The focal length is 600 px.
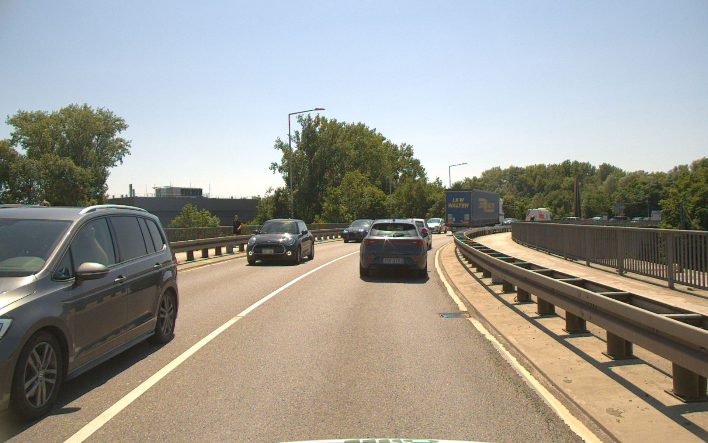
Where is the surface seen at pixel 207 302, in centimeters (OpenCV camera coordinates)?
(-276, 146, 1080)

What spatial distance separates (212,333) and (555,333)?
441 centimetres

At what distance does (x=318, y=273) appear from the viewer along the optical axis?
1619cm

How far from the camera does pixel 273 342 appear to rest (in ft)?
24.2

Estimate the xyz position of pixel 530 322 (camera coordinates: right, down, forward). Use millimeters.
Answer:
(2315, 1349, 8087)

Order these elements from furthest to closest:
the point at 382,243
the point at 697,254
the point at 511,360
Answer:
1. the point at 382,243
2. the point at 697,254
3. the point at 511,360

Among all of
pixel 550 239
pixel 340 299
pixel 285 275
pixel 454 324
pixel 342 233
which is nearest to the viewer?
pixel 454 324

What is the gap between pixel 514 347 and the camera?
6911 mm

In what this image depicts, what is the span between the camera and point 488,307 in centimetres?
966

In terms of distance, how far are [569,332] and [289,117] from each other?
36720 mm

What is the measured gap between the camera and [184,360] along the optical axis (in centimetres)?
649

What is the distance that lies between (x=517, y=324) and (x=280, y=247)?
484 inches

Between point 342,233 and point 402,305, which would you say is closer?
point 402,305

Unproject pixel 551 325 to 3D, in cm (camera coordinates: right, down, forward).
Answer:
(248, 133, 773)

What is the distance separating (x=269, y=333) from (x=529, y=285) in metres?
3.68

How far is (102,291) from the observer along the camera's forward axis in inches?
218

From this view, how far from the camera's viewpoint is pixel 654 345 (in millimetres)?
4633

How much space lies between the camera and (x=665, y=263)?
424 inches

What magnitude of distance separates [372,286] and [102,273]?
8073 millimetres

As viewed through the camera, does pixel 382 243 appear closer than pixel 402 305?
No

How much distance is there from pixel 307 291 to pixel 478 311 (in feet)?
12.9

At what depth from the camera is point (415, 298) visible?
1127 centimetres

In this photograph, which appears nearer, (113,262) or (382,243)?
(113,262)
